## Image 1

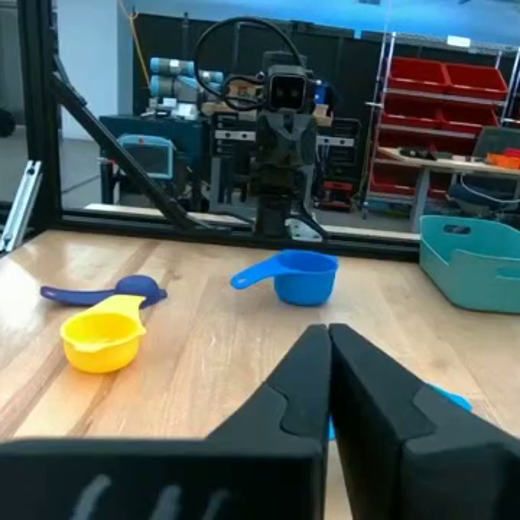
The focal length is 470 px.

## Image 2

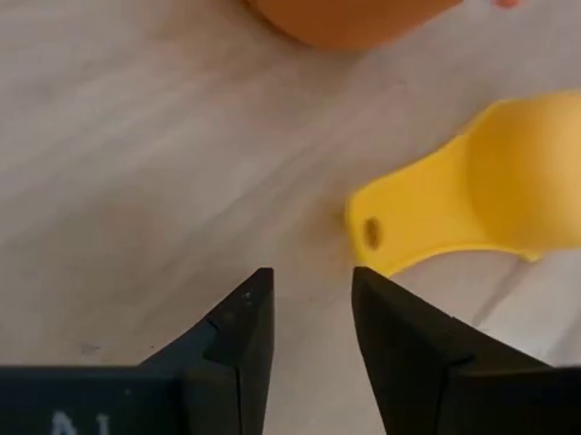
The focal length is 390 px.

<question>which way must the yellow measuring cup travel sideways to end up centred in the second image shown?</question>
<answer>left</answer>
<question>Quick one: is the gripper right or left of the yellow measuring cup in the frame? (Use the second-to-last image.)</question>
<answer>right</answer>
